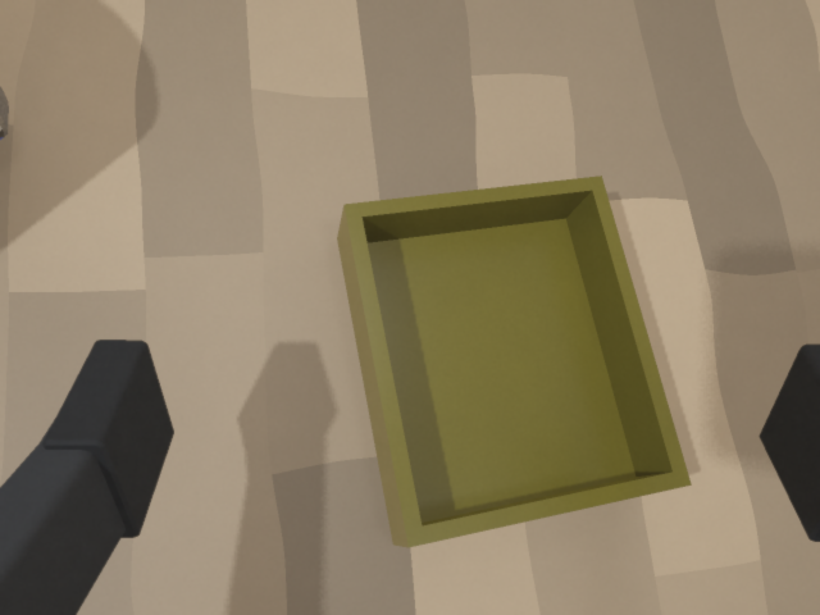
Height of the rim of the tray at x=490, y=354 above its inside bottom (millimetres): 17
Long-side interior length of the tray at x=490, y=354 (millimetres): 66
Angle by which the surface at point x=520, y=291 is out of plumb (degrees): 90
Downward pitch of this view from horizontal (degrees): 71
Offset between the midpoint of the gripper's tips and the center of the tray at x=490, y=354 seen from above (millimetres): 24
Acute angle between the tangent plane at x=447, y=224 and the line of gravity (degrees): 0
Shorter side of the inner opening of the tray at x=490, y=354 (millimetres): 56
